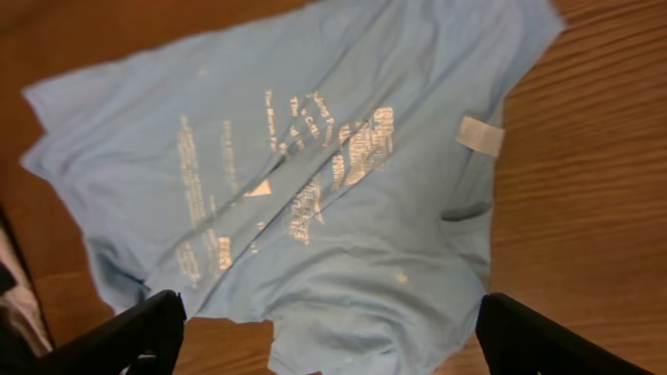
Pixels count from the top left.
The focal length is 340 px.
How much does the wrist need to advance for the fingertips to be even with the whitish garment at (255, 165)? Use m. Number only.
0.312
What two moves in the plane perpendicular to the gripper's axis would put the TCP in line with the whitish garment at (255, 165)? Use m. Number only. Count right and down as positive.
[-0.093, 0.076]
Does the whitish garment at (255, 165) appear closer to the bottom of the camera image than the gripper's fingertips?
no
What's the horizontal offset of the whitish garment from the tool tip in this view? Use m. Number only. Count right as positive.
-0.093
